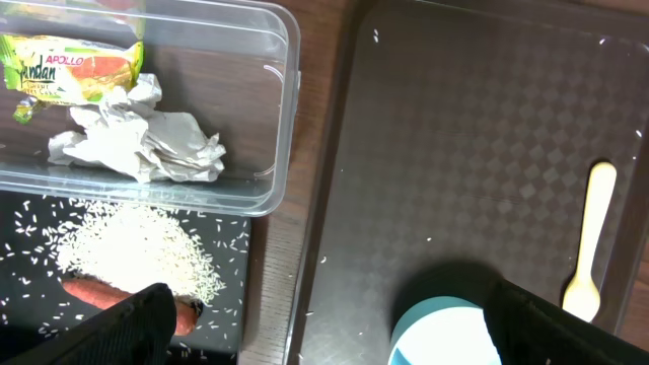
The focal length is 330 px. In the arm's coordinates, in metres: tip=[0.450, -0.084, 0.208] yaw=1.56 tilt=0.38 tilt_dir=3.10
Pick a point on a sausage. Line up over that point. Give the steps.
Sausage: at (93, 292)
Spot straight below the gripper: (322, 201)
Offset right in the picture ≈ -0.216 m
Offset up in the picture ≈ -0.089 m
Picture right, in the arm's axes = (cos(yaw), sin(yaw)) = (cos(1.56), sin(1.56)) = (0.011, 1.000)
Picture up, in the arm's axes = (-sin(yaw), cos(yaw)) = (-1.000, 0.011)
Move = offset right · picture right + offset up · picture up = -0.216 · (0.011, 1.000) + (-0.089) · (-1.000, 0.011) = (0.087, -0.217) m
Target = tip + move = (0.450, -0.084) + (0.087, -0.217) = (0.537, -0.301) m
Distance to move = √(0.087² + (-0.217)²) = 0.234 m
Lined up to begin with (within 0.02 m)? 0.234 ≥ 0.02, so no
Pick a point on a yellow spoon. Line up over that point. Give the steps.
Yellow spoon: at (580, 297)
Spot straight below the gripper: (322, 201)
Offset right in the picture ≈ 0.243 m
Offset up in the picture ≈ -0.086 m
Picture right, in the arm's axes = (cos(yaw), sin(yaw)) = (cos(1.56), sin(1.56)) = (0.011, 1.000)
Picture up, in the arm's axes = (-sin(yaw), cos(yaw)) = (-1.000, 0.011)
Move = offset right · picture right + offset up · picture up = 0.243 · (0.011, 1.000) + (-0.086) · (-1.000, 0.011) = (0.089, 0.242) m
Target = tip + move = (0.450, -0.084) + (0.089, 0.242) = (0.539, 0.158) m
Distance to move = √(0.089² + 0.242²) = 0.258 m
Lined up to begin with (within 0.02 m)? 0.258 ≥ 0.02, so no
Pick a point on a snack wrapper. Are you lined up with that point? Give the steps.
Snack wrapper: at (64, 70)
Spot straight below the gripper: (322, 201)
Offset right in the picture ≈ -0.222 m
Offset up in the picture ≈ 0.113 m
Picture right, in the arm's axes = (cos(yaw), sin(yaw)) = (cos(1.56), sin(1.56)) = (0.011, 1.000)
Picture up, in the arm's axes = (-sin(yaw), cos(yaw)) = (-1.000, 0.011)
Move = offset right · picture right + offset up · picture up = -0.222 · (0.011, 1.000) + 0.113 · (-1.000, 0.011) = (-0.115, -0.221) m
Target = tip + move = (0.450, -0.084) + (-0.115, -0.221) = (0.335, -0.305) m
Distance to move = √((-0.115)² + (-0.221)²) = 0.249 m
Lined up (within 0.02 m)? 0.249 ≥ 0.02, so no
